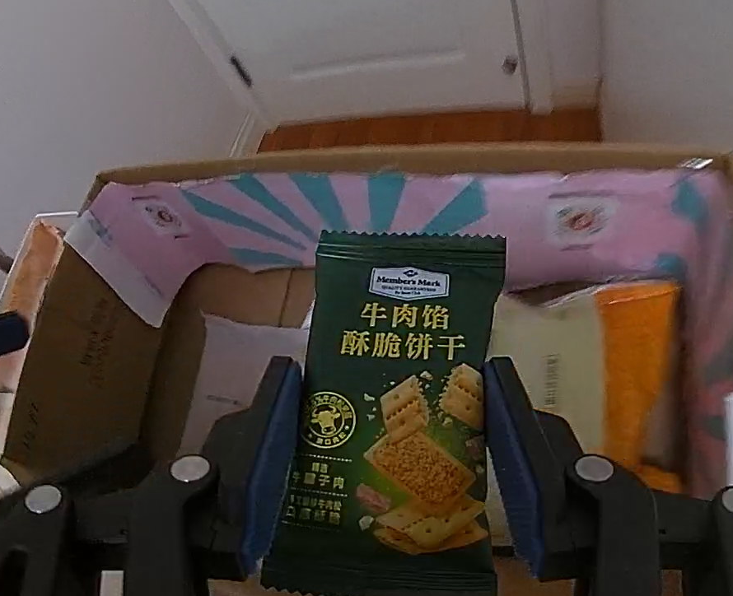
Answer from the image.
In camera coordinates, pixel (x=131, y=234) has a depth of 11 in.
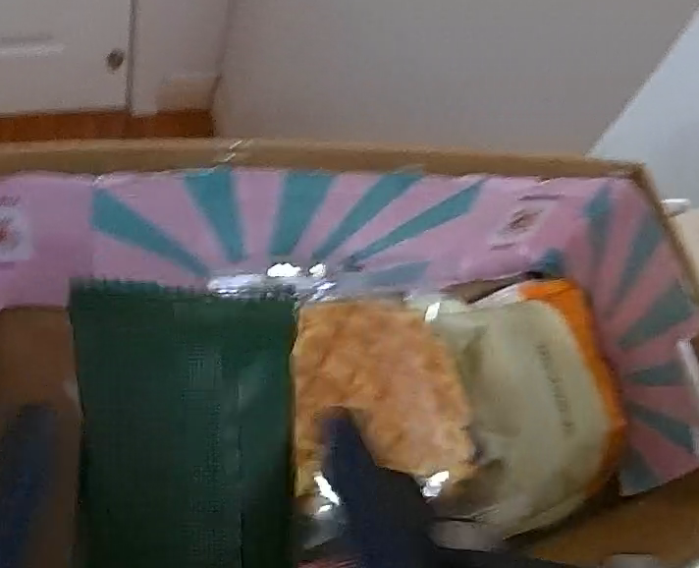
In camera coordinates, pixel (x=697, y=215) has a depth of 15 in.
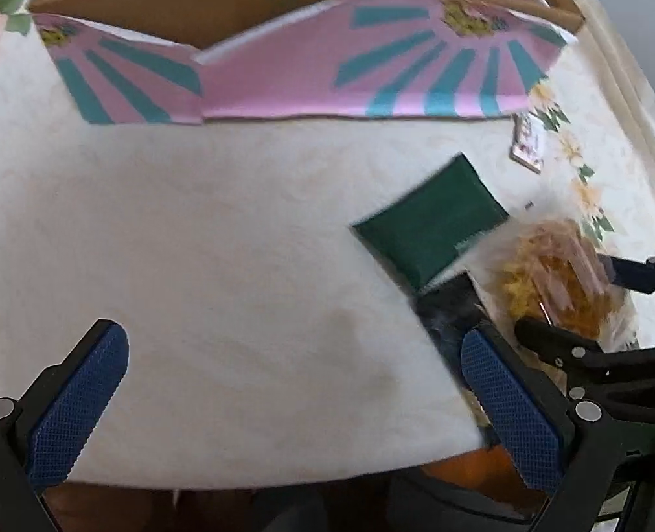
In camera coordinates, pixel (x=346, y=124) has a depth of 9 in.
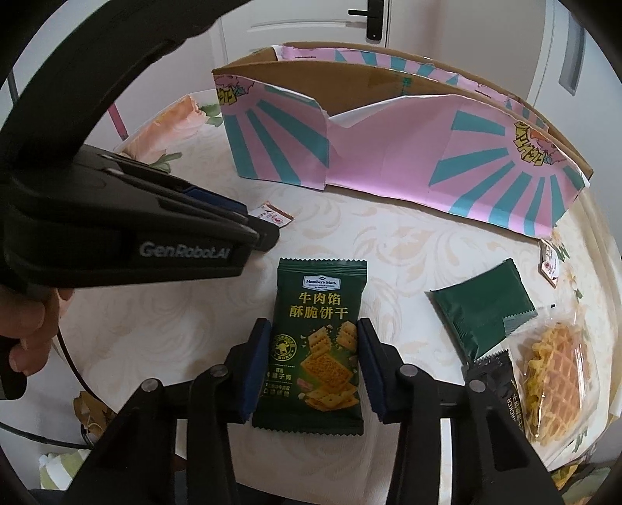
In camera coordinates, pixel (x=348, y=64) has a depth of 4 in.
